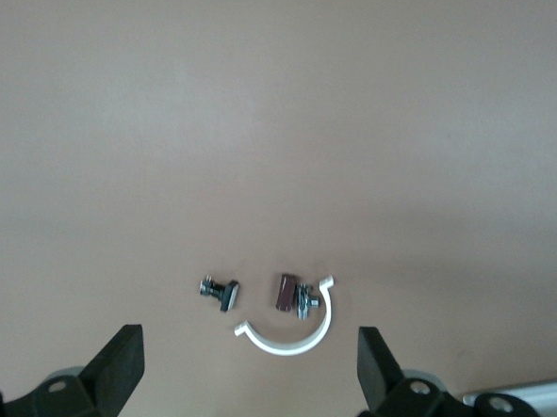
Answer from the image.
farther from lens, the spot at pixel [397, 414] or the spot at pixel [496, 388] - the spot at pixel [496, 388]
